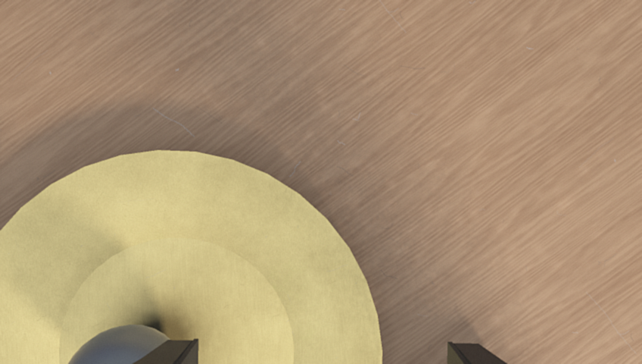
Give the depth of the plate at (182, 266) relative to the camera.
28.3 centimetres from the camera.
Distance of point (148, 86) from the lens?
Roughly 28.3 centimetres from the viewpoint.
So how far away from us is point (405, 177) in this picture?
28.8 centimetres, roughly.
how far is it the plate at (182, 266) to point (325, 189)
10.4 centimetres
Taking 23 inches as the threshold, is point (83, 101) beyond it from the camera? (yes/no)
No.
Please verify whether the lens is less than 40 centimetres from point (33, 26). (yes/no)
Yes.
